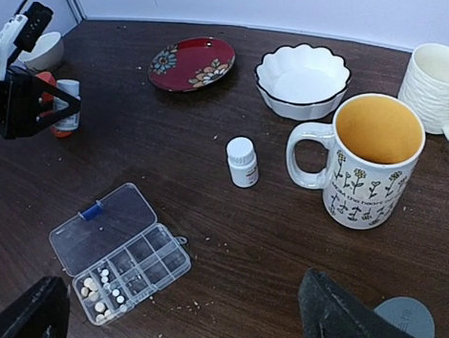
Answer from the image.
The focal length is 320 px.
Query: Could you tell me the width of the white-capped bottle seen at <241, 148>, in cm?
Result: 3.1
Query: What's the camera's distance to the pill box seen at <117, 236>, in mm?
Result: 368
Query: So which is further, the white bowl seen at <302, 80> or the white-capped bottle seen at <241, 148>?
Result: white bowl
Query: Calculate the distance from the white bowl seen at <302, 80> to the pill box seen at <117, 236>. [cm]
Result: 34.0
